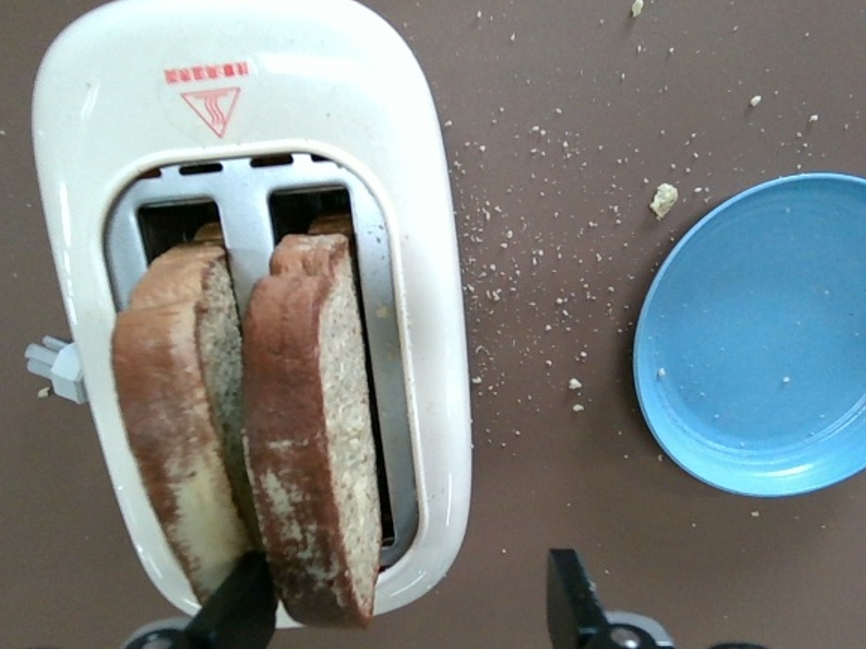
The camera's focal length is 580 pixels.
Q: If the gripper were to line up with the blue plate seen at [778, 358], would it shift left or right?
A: It's right for the blue plate seen at [778, 358].
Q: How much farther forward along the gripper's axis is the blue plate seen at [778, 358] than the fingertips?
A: 20.6 centimetres more.
